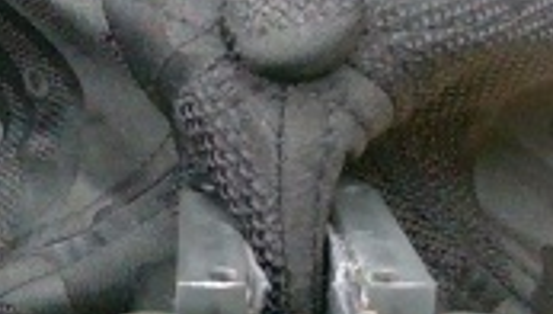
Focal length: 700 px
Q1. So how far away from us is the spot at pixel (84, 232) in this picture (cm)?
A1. Its depth is about 10.9 cm.

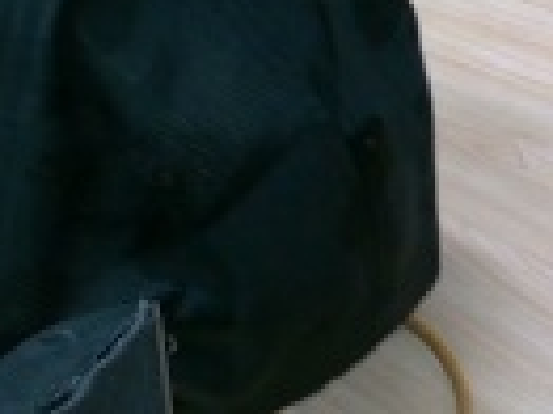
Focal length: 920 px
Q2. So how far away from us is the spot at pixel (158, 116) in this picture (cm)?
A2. Its depth is about 20.6 cm.

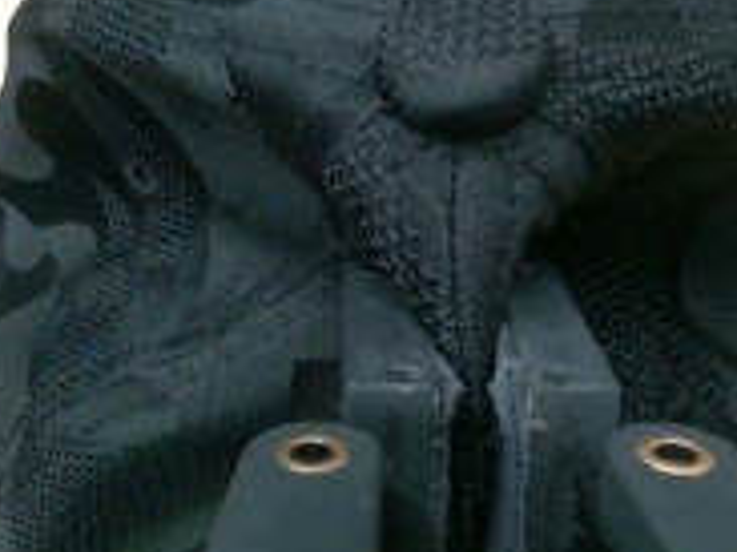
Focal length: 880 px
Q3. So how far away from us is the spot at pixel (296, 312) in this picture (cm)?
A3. Its depth is about 10.7 cm.

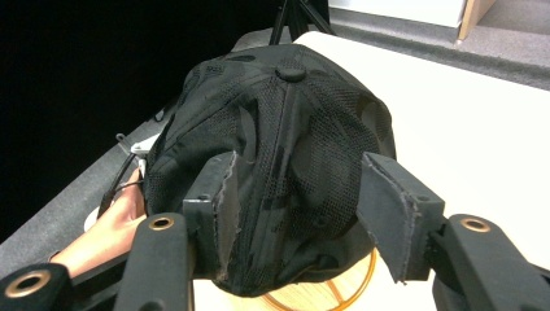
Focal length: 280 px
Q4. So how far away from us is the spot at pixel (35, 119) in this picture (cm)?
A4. Its depth is about 110.0 cm.

